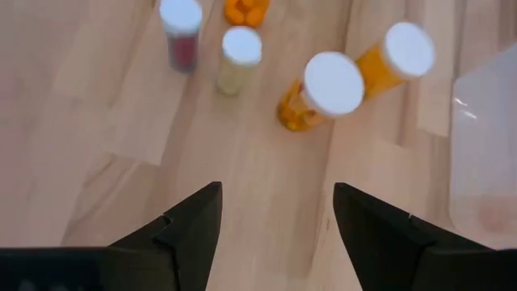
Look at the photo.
To line the small medicine bottle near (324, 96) up with the gripper, the robot's other arm would have to move it in this image to the left.
Horizontally, the gripper falls on this side of the white cap near (333, 79) in the photo: left
